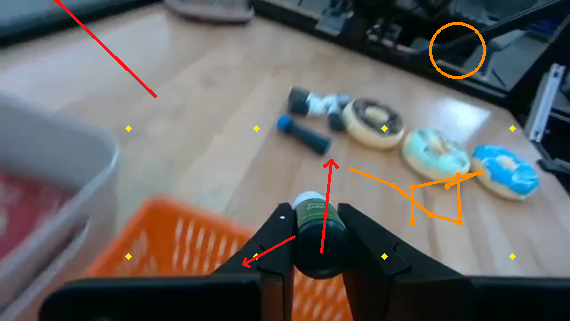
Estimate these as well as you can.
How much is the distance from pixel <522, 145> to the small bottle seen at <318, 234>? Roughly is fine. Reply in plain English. The real-world distance between pixel <522, 145> and the small bottle seen at <318, 234> is approximately 57 centimeters.
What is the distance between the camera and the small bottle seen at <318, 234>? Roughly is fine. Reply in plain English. The camera's distance to the small bottle seen at <318, 234> comes out to 8 centimeters.
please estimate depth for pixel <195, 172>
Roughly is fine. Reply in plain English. From the viewpoint of this photo, pixel <195, 172> is 26 centimeters away.
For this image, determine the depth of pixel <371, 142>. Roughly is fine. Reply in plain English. The camera depth at pixel <371, 142> is 35 centimeters.
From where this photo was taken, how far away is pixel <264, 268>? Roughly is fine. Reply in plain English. Pixel <264, 268> appears at a camera distance of 6 centimeters.
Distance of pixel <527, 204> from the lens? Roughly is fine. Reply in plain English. The picture puts pixel <527, 204> at a depth of 36 centimeters.
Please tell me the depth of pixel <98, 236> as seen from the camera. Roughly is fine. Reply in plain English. Pixel <98, 236> is at a depth of 16 centimeters.
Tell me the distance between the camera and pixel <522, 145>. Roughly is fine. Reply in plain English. Pixel <522, 145> sits 49 centimeters from the camera.
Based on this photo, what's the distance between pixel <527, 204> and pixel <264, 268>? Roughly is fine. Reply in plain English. distance from pixel <527, 204> to pixel <264, 268> is roughly 43 centimeters
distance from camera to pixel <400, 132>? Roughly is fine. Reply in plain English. From the viewpoint of this photo, pixel <400, 132> is 36 centimeters away.
